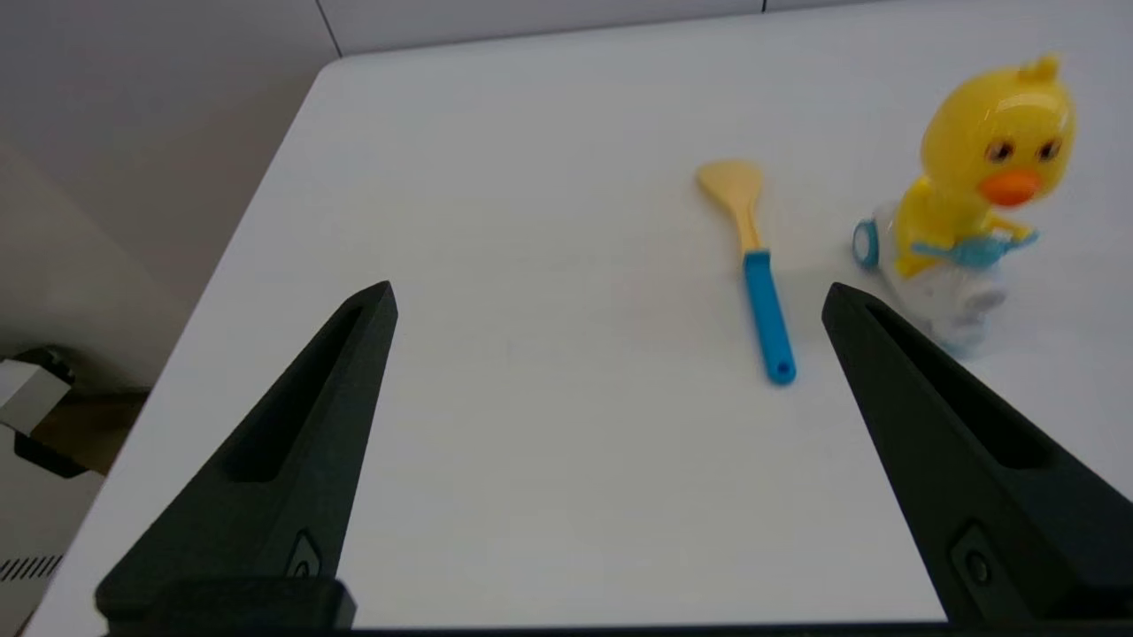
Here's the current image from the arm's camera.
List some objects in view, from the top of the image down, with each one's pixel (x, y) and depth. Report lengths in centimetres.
1. yellow duck toy: [1004, 138], 22.3 cm
2. blue and yellow spatula: [735, 186], 36.6 cm

